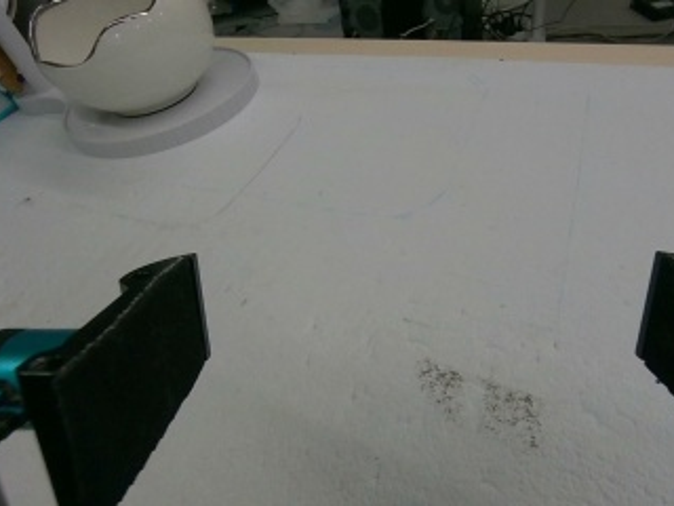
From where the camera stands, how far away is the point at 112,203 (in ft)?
1.077

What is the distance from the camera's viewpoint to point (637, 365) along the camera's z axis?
175 mm

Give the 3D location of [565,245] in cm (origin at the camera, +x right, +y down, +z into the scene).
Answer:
(11.6, -0.4, 22.4)

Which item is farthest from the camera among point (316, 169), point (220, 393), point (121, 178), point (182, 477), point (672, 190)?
point (121, 178)

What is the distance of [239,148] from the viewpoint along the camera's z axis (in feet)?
1.136

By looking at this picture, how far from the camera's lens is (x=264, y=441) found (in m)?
0.187

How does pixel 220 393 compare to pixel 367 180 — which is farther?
pixel 367 180

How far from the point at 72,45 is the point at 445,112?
31.2cm

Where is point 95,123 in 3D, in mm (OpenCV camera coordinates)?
(-197, -107, 391)

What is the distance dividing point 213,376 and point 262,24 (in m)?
2.653

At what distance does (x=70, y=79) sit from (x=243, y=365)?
26.0 centimetres

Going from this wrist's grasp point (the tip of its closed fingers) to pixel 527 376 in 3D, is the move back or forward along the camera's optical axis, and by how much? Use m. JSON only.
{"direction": "forward", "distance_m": 0.070}

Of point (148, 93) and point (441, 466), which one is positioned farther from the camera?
point (148, 93)

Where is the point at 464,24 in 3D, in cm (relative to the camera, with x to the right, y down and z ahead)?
(45.7, -81.7, 159.6)

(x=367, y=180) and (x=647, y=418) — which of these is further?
(x=367, y=180)

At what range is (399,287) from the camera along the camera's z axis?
0.227m

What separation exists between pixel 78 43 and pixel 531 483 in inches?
17.82

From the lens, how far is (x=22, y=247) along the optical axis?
1.025 feet

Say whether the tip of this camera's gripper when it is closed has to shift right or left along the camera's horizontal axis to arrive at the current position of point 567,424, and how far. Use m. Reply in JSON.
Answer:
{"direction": "right", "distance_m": 0.069}

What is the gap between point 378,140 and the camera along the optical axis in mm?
318

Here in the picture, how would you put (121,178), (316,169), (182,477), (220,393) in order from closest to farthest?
(182,477) < (220,393) < (316,169) < (121,178)

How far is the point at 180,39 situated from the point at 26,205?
0.165 metres

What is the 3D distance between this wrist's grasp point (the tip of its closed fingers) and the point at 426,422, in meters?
0.092

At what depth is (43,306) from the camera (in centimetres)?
26.9

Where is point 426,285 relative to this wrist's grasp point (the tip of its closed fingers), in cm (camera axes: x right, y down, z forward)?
(2.7, 1.0, 11.3)

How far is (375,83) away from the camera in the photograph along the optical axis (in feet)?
1.234

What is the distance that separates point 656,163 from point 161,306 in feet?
0.917
